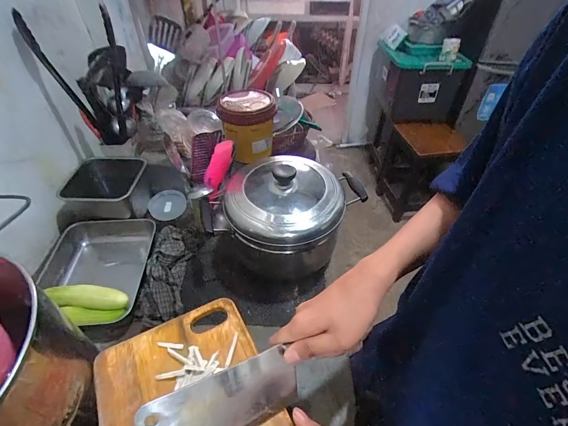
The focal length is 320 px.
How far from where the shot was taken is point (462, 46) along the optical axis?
159.4 centimetres

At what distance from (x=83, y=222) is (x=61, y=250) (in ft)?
0.270

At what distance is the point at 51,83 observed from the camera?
2.180 feet

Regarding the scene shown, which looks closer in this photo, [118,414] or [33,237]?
[118,414]

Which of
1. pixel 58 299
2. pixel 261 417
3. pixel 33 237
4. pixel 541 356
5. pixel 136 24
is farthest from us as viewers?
pixel 136 24

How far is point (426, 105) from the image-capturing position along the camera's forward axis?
67.04 inches

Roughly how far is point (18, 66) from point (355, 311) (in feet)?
2.460

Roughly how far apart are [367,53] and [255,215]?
6.344 ft

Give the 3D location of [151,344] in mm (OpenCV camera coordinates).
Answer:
(-165, 164, 394)

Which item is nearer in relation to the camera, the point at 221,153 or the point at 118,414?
the point at 118,414

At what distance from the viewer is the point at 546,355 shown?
0.187m

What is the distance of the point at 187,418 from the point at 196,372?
5.8 cm

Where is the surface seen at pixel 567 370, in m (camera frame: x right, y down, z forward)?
(0.159, 0.089, 0.178)

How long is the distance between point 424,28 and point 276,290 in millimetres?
1726

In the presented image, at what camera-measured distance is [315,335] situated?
0.325 m

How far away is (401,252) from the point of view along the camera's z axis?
343 millimetres

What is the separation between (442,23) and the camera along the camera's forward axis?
1.637m

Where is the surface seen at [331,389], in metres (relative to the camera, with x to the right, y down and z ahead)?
(0.076, 0.282, 0.503)

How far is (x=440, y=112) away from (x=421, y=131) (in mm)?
136

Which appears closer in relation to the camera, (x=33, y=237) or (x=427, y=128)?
(x=33, y=237)

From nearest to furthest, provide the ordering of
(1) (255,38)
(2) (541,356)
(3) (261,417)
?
(2) (541,356)
(3) (261,417)
(1) (255,38)

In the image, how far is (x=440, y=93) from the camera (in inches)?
66.08

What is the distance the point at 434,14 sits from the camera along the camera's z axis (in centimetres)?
165.6
